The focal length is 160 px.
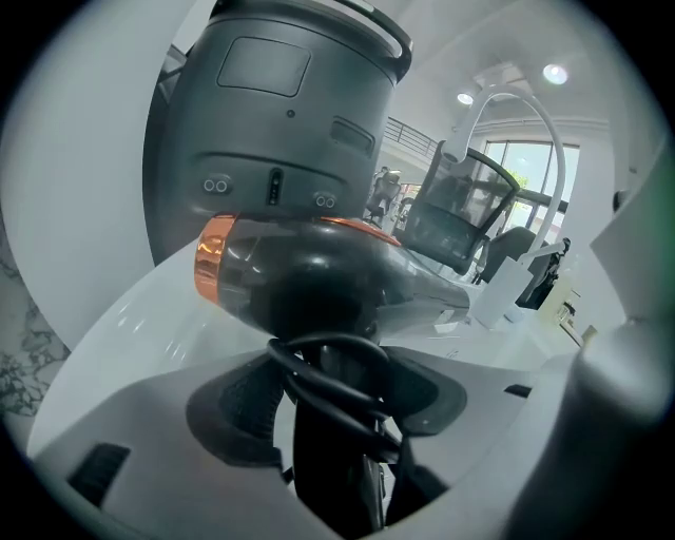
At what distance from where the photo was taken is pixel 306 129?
247 mm

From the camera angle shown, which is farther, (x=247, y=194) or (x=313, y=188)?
(x=313, y=188)

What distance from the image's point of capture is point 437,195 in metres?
0.705

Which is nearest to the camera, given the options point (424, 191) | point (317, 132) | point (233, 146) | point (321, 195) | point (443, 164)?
point (233, 146)

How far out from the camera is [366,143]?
12.57 inches

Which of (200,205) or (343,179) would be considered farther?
(343,179)

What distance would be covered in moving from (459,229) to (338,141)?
827 millimetres

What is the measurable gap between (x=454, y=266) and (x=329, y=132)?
0.924m

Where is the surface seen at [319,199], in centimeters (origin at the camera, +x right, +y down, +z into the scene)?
(-3.9, -16.0, 34.5)

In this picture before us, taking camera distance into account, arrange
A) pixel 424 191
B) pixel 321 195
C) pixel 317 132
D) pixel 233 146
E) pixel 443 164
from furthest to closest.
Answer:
pixel 424 191 → pixel 443 164 → pixel 321 195 → pixel 317 132 → pixel 233 146

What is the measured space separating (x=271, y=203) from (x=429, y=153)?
23.460 ft

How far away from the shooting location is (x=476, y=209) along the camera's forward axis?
64.7 cm

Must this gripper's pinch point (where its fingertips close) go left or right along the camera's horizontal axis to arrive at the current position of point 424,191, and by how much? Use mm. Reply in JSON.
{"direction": "right", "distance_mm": 455}

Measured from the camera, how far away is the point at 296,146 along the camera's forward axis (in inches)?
10.23

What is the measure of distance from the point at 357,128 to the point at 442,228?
735mm

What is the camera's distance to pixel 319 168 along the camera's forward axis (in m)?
0.303

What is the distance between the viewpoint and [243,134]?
0.212 m

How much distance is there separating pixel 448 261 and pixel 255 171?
983mm

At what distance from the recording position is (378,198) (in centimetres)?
291.2

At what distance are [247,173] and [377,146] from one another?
0.319 m

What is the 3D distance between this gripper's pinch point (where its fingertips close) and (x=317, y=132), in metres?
0.362

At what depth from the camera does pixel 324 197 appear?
1.140 ft

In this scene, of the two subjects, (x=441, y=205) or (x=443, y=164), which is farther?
(x=441, y=205)

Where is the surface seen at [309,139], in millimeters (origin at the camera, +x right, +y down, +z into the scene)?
(-53, -258, 261)

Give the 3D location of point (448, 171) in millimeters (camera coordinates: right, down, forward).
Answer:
(542, -474, 599)

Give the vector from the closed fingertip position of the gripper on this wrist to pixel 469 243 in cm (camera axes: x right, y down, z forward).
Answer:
(75.9, -20.6, 63.9)
